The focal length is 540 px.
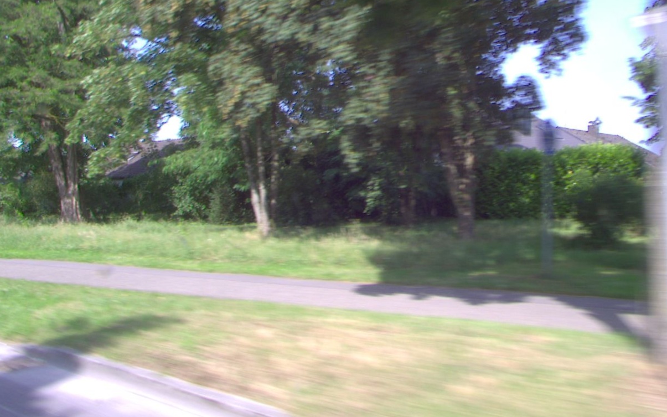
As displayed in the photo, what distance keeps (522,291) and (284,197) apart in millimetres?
15297

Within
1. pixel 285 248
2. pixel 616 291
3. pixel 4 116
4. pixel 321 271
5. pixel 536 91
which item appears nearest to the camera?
pixel 616 291

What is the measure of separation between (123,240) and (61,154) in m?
12.9

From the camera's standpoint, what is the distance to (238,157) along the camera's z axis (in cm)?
2467

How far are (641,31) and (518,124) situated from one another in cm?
543

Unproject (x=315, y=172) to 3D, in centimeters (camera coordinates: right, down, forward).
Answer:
(-87, -174, 2742)

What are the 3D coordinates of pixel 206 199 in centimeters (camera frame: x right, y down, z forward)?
(-652, -45, 2884)

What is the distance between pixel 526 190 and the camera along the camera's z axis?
2393 cm

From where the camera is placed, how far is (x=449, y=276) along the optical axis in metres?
9.41

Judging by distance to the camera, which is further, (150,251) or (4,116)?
(4,116)

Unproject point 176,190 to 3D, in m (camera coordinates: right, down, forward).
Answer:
(-7.24, -0.84, 25.92)

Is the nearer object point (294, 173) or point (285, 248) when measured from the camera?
point (285, 248)

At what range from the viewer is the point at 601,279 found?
8690 millimetres

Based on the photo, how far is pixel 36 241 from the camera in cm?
1702

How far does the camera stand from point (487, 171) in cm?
2373

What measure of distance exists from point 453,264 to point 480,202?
48.1 feet

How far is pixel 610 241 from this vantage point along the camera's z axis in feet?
38.5

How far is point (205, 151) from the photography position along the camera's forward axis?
24426mm

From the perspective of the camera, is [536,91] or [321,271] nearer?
[536,91]

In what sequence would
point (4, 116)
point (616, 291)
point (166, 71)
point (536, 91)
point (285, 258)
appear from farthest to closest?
point (4, 116) > point (166, 71) > point (285, 258) > point (536, 91) > point (616, 291)

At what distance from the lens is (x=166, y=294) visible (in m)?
8.22

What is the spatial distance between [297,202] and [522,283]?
15.2m

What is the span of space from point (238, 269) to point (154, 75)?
22.6 ft
